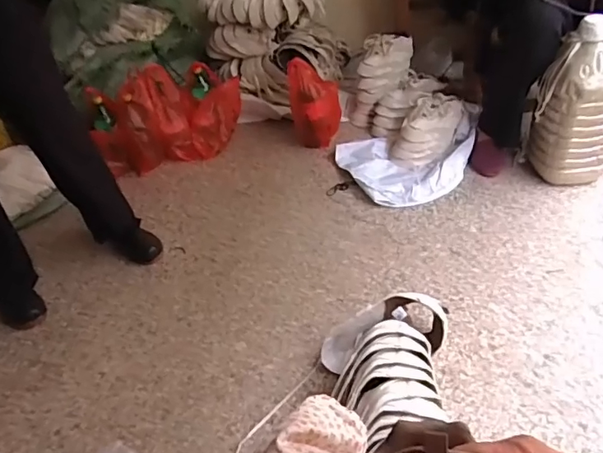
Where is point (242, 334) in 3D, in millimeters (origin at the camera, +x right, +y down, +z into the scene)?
(-123, 227, 1102)

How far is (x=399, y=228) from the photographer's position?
4.297ft

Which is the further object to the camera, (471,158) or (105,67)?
(105,67)

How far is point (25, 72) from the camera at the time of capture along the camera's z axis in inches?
41.95

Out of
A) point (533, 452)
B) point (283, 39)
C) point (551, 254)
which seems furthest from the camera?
point (283, 39)

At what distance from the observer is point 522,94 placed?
136.2 cm

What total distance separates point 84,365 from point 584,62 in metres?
1.30

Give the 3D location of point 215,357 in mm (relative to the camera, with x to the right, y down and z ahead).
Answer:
(-174, 264, 1068)

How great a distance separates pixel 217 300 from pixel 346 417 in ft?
2.22

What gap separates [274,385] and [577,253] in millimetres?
730

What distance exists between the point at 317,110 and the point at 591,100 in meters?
0.75

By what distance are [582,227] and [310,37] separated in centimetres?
113.9

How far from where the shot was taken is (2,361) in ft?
3.65

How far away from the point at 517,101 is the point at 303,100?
60.8 centimetres

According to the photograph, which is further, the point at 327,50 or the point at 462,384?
the point at 327,50

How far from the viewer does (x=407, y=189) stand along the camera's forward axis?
1414mm

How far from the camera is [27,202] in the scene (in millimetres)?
1509

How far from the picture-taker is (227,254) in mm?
1300

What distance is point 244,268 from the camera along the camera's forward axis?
4.103 ft

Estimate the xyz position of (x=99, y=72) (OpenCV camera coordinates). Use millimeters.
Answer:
(-631, -482, 1665)

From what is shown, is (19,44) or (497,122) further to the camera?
(497,122)

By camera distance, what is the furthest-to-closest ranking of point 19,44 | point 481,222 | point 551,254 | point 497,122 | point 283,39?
1. point 283,39
2. point 497,122
3. point 481,222
4. point 551,254
5. point 19,44

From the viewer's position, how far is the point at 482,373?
3.104 ft
